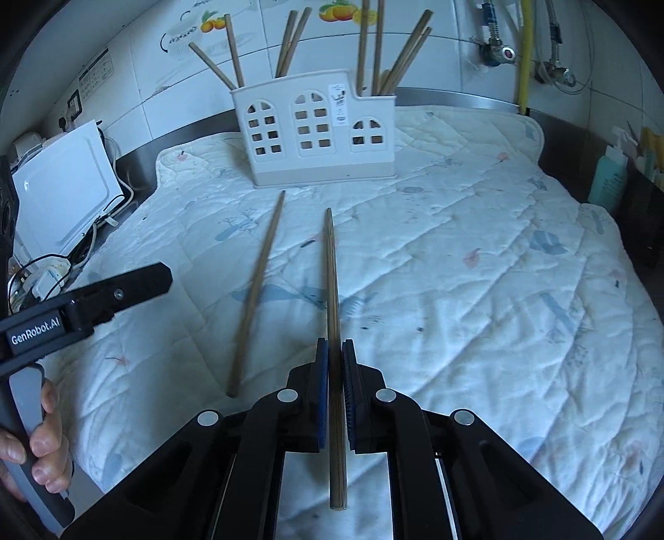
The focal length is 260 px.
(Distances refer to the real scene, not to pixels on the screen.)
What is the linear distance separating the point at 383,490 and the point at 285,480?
44 mm

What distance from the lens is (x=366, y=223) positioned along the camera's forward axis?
0.224 metres

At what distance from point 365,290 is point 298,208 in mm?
137

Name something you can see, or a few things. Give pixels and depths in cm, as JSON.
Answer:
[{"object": "white holder", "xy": [316, 137], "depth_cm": 26.4}, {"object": "quilted mat", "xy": [477, 291], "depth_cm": 15.3}]

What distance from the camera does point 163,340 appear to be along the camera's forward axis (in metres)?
0.156

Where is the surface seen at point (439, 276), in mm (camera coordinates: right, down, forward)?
(76, -5, 168)

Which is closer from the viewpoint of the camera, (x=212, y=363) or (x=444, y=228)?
(x=212, y=363)

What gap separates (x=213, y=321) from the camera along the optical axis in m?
0.164

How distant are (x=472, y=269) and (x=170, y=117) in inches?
24.33

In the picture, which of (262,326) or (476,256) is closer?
(262,326)

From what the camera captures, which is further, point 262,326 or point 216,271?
point 216,271

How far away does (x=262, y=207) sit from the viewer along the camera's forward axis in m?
0.273

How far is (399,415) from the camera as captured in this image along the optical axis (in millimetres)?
68

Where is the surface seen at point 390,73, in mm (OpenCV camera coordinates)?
(63, -221, 198)

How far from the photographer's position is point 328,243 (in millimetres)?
205

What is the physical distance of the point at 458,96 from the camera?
0.994ft

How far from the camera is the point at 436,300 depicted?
6.03 inches

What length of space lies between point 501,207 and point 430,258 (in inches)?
5.38
